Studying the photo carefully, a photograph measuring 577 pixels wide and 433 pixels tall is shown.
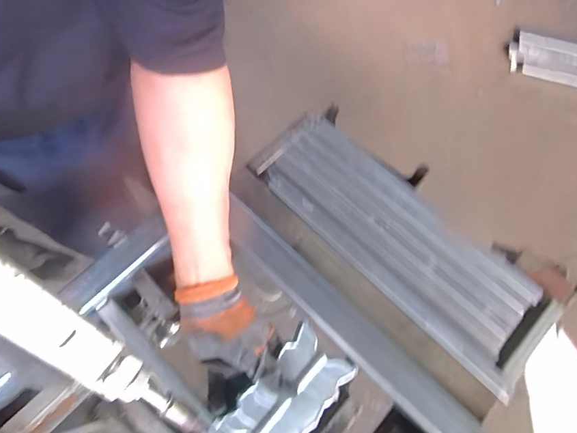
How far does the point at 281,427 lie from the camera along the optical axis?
0.395 meters

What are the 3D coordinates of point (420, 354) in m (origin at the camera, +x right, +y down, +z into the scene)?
(0.146, 0.152, 0.416)

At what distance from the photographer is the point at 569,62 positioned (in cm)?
180.7

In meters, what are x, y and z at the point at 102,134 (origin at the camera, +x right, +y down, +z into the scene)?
(-0.241, -0.106, 0.503)

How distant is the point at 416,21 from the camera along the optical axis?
202.0 centimetres

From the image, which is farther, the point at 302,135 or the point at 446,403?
the point at 302,135

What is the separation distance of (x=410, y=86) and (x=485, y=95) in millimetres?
347

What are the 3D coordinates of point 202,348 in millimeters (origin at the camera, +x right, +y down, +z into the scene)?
(-95, 147, 426)

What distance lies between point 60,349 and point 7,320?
0.118 feet

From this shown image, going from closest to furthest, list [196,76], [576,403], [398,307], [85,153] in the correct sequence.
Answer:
[196,76]
[398,307]
[85,153]
[576,403]

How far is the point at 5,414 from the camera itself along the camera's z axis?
0.423 m

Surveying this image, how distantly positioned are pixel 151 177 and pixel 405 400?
1.140 ft

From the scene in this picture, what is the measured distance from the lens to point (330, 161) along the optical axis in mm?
545

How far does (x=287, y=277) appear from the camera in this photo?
439 millimetres

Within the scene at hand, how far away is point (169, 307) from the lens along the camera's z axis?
449 millimetres

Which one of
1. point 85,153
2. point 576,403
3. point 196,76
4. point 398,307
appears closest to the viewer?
point 196,76

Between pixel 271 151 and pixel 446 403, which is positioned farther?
pixel 271 151

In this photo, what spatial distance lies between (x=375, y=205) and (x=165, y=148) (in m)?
0.284

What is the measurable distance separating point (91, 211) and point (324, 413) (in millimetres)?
387

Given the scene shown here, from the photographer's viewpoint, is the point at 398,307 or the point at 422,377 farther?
the point at 398,307

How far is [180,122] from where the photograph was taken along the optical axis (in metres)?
0.357

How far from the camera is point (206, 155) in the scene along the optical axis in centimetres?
37.3

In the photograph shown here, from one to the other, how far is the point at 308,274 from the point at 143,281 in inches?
7.65
